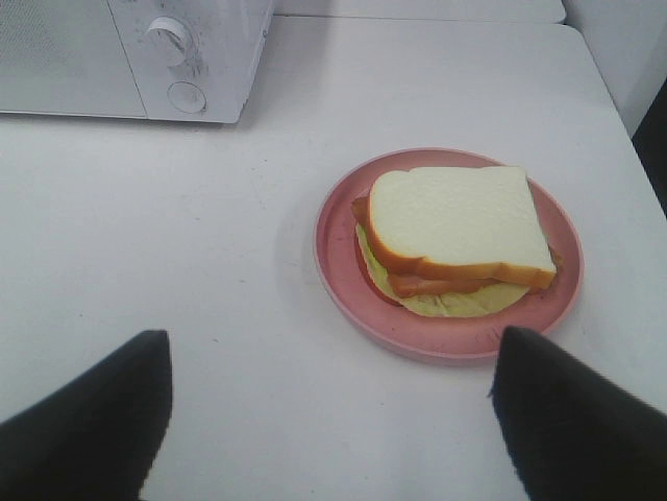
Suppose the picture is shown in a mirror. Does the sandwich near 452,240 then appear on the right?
no
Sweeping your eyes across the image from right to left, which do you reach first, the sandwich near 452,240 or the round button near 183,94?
the sandwich
